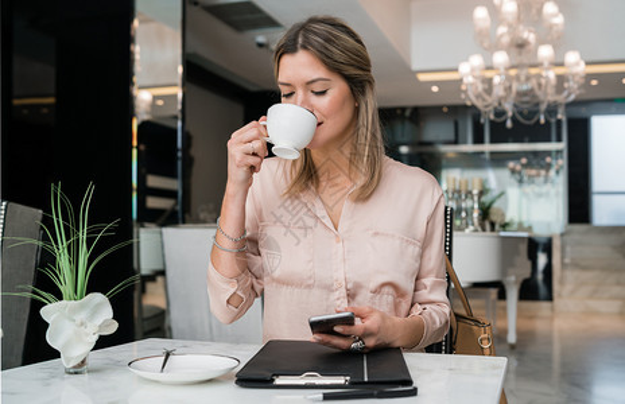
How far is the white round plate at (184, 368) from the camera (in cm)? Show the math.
Edge pixels: (127, 366), (238, 366)
True size across the line of sight ≈ 16.0 cm
Size in pixels = 238 − 127 = 111 px
Focal length ≈ 640 px
Depth = focal length × true size / size in pixels = 640 × 16.0 / 111 = 92.3 cm
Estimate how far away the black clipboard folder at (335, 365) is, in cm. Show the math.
Edge pixels: (236, 373), (410, 373)
True size across the line of sight ≈ 23.7 cm
Size in pixels = 410 − 236 = 174 px
Depth = focal length × true size / size in pixels = 640 × 23.7 / 174 = 87.2 cm
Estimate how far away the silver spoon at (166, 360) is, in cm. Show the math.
Edge pixels: (172, 349), (160, 372)
True size across the line of sight ≈ 3.9 cm
Size in pixels = √((172 − 160)² + (372 − 349)²) = 26 px
Depth = focal length × true size / size in pixels = 640 × 3.9 / 26 = 96.0 cm
